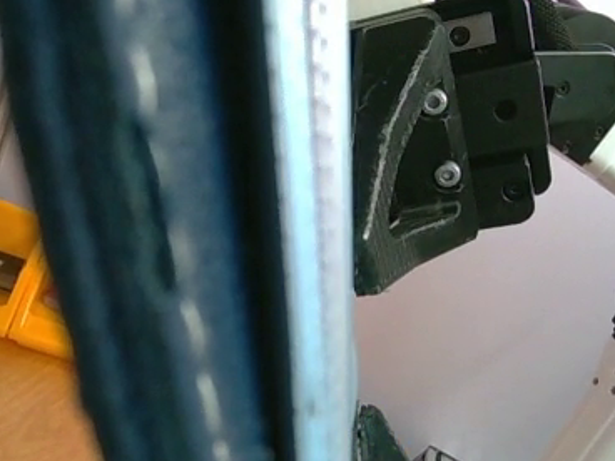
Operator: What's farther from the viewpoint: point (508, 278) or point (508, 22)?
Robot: Point (508, 278)
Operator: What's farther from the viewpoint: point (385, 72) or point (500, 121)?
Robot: Point (500, 121)
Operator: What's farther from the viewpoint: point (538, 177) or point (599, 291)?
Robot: Point (599, 291)
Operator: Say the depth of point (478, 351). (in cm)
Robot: 82.7 cm
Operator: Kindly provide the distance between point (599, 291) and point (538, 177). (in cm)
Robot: 64.6 cm
